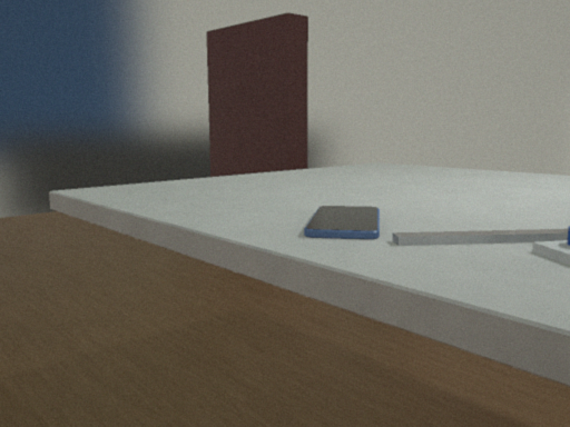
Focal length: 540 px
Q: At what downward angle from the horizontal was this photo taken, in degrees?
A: 10
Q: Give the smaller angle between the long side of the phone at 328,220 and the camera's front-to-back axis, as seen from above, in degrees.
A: 10
